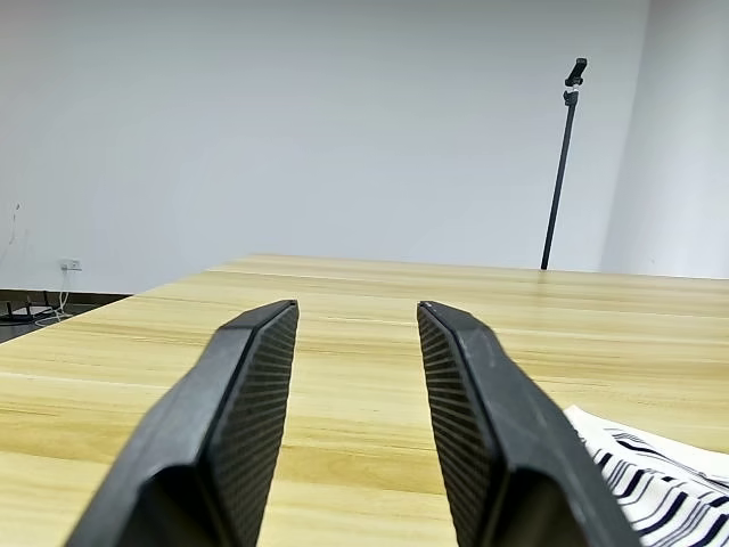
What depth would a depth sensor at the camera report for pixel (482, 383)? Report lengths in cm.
6.2 centimeters
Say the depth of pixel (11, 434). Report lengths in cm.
21.6 centimeters
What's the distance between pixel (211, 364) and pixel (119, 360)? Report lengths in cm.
32.4 centimeters
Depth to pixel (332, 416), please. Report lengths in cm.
25.6 centimeters
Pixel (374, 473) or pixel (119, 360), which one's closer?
pixel (374, 473)
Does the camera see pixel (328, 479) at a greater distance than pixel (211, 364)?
yes
